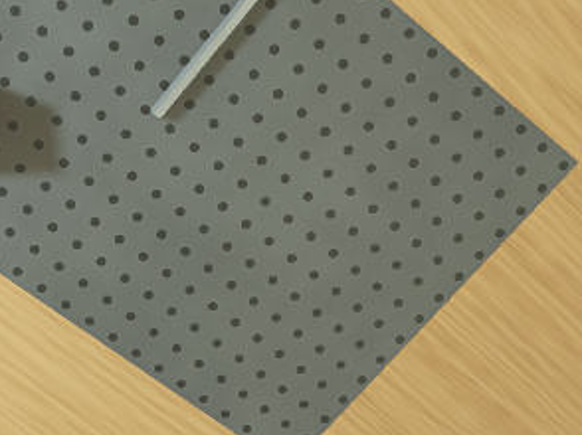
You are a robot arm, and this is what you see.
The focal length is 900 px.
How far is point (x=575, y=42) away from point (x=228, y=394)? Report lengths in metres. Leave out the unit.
0.230
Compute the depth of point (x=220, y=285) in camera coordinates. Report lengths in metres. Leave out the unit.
0.427
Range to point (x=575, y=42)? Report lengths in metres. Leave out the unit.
0.414
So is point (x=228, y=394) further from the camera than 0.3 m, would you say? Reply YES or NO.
YES
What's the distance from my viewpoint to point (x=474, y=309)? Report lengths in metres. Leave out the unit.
0.451
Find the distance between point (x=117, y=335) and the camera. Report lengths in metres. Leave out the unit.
0.427
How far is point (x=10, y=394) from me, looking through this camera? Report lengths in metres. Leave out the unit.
0.430
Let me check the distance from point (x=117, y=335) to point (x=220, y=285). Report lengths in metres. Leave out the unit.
0.056
